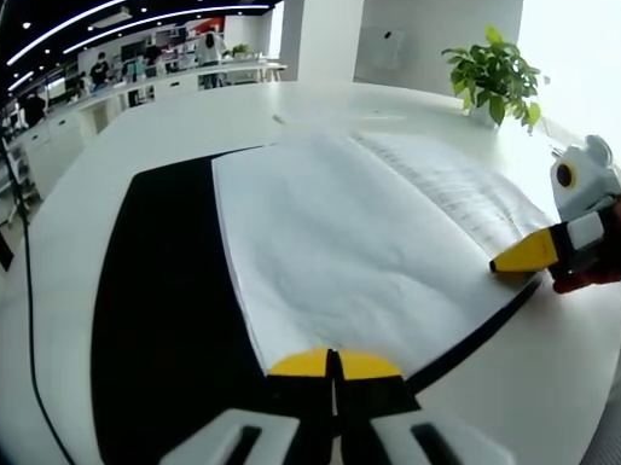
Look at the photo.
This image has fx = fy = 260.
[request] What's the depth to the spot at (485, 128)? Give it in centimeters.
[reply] 61.8
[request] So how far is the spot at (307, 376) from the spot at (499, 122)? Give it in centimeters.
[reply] 86.2
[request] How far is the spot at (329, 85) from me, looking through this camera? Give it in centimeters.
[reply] 86.4
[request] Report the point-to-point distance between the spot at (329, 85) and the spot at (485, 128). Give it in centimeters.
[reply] 59.1
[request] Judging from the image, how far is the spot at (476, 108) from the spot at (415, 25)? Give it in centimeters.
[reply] 258.1
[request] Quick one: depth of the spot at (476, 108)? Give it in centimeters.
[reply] 63.7
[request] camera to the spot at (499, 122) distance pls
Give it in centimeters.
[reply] 57.6
